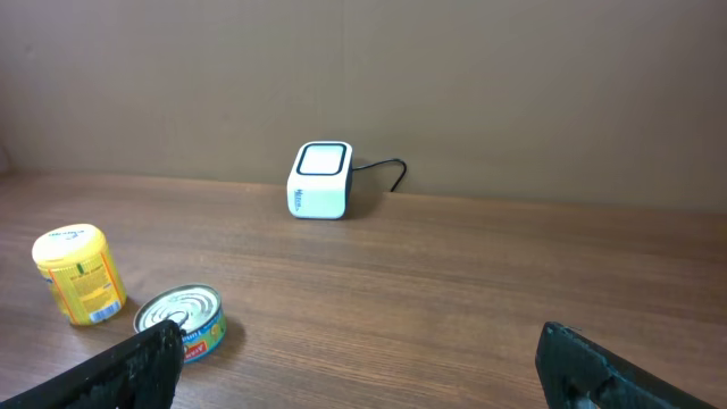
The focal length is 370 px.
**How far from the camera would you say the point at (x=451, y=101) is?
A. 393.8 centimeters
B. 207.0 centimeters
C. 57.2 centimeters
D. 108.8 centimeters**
C

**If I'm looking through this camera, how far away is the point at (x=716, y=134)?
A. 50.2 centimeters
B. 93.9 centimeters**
A

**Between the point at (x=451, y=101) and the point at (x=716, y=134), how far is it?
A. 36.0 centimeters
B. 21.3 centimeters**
A

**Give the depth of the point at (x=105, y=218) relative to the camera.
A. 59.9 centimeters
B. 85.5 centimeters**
A

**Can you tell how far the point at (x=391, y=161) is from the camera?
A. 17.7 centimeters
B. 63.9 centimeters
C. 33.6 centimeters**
B

